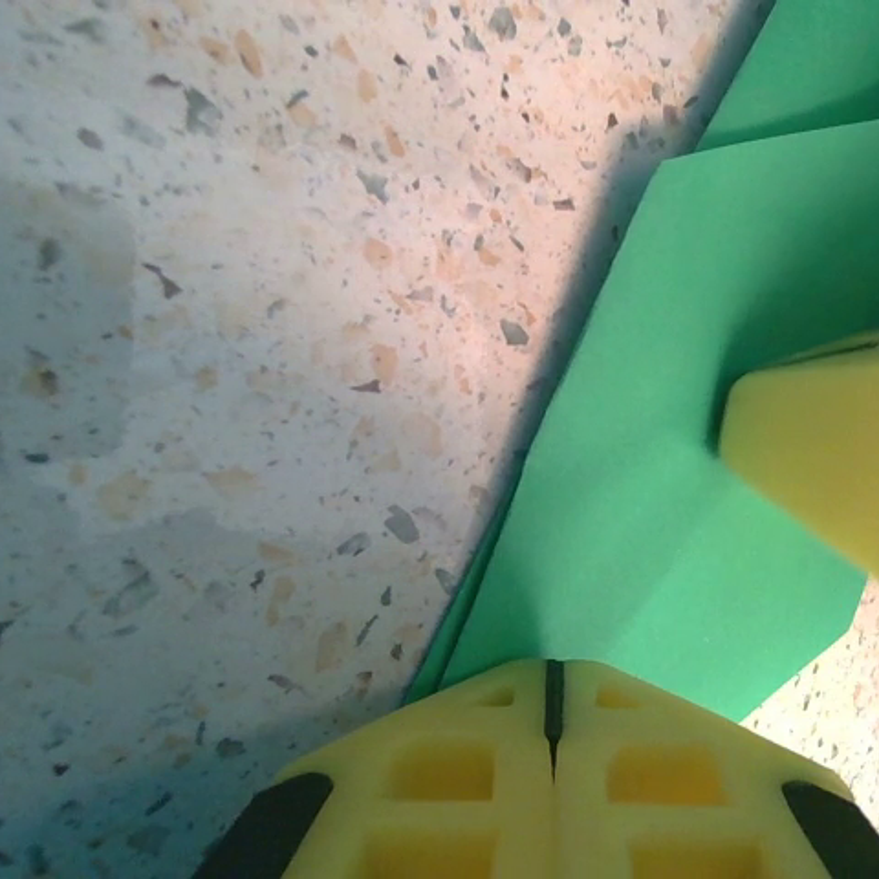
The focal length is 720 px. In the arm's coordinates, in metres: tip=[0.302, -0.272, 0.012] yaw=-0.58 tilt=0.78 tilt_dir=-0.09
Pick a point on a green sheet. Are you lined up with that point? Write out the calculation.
Green sheet: pixel (784, 238)
Spot straight below the gripper: (536, 689)
Gap right in the picture ≈ 0.045 m
Gap up in the picture ≈ 0.061 m
Picture right, in the arm's axes = (cos(yaw), sin(yaw)) = (cos(-0.58), sin(-0.58)) = (0.836, -0.548)
Picture up, in the arm's axes = (-sin(yaw), cos(yaw)) = (0.548, 0.836)
Move = gap right * picture right + gap up * picture up = 0.045 * (0.836, -0.548) + 0.061 * (0.548, 0.836) = (0.071, 0.026) m
Target = tip + move = (0.302, -0.272) + (0.071, 0.026) = (0.373, -0.246) m
Distance to move = sqrt(0.071^2 + 0.026^2) = 0.076 m
Lined up (within 0.02 m)? 0.076 >= 0.02, so no
